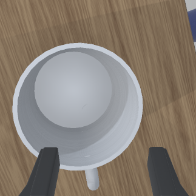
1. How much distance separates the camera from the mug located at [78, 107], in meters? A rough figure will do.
0.27 meters
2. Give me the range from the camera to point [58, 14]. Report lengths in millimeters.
254 millimeters
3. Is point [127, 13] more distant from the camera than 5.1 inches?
Yes
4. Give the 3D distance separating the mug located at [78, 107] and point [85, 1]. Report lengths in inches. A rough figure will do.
4 inches
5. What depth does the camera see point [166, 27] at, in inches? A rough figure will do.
11 inches
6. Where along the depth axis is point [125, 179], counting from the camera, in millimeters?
293 millimeters
